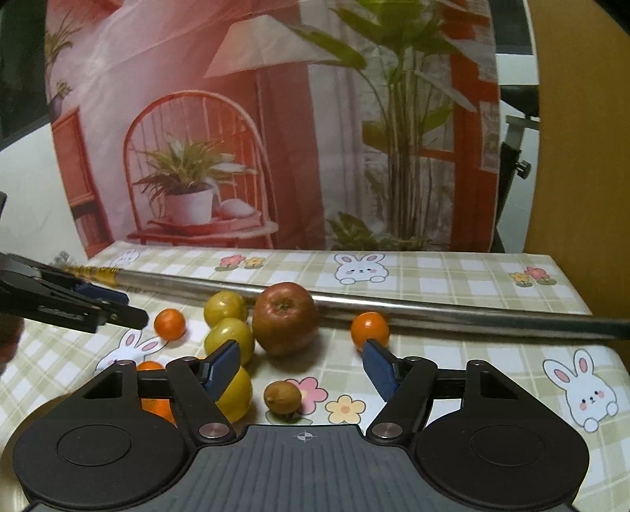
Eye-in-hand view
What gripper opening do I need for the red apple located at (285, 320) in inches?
approx. 2.4 in
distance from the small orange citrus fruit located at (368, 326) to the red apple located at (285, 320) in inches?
approx. 2.9 in
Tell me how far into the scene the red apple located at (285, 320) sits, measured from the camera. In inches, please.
approx. 9.8 in
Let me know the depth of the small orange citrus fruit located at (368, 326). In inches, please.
approx. 10.1 in
